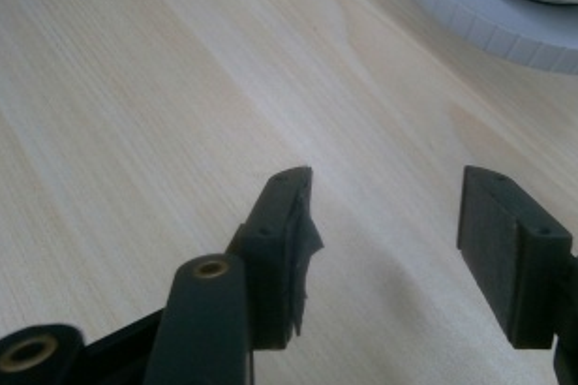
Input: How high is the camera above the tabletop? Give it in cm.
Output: 14.3 centimeters
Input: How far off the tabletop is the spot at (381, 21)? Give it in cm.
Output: 0.0 centimeters
